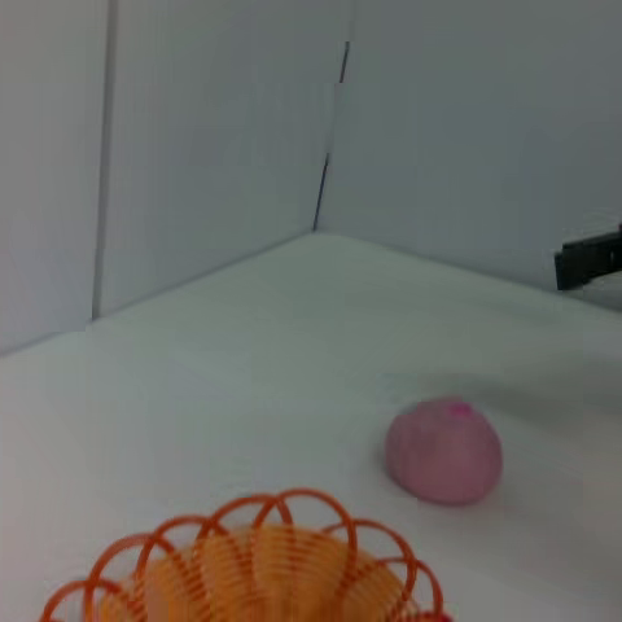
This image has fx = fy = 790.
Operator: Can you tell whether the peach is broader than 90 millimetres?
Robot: nope
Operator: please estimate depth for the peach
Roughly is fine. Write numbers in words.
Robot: four hundred thirty-six millimetres
